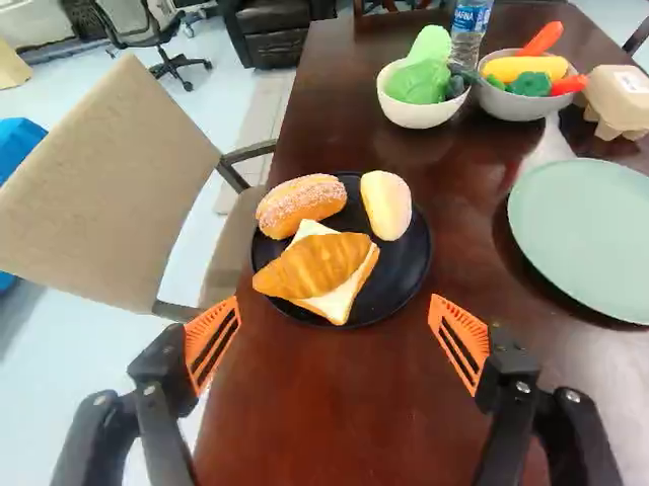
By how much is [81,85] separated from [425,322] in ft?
12.829

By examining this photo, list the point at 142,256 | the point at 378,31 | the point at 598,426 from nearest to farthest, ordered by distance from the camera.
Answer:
the point at 598,426 → the point at 142,256 → the point at 378,31

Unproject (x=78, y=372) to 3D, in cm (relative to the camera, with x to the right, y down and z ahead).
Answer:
(-109.8, 52.1, 100.6)

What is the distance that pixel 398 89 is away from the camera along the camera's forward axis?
413mm

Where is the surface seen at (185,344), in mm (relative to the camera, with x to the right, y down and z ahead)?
(-74, 47, 120)

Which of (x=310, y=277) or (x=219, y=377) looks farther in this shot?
(x=219, y=377)

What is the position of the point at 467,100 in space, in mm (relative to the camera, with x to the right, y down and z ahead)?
(275, -308, 486)

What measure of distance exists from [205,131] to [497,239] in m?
2.005

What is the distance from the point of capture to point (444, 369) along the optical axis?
10.54 inches

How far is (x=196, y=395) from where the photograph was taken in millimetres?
125

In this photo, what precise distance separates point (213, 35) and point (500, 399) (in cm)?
380.4

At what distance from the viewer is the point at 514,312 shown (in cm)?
28.8

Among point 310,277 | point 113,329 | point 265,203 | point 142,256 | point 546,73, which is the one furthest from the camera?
point 113,329

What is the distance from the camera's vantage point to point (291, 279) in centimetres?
25.9

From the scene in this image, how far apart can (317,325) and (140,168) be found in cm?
51.6

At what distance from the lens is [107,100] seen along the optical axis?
1.497 ft

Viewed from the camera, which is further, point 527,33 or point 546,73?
point 527,33

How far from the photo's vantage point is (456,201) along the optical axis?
37.3cm

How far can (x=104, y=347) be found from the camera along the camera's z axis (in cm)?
104.8

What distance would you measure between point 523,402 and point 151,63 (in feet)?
11.812

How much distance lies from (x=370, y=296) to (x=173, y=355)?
234mm

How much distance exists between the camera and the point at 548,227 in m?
0.326
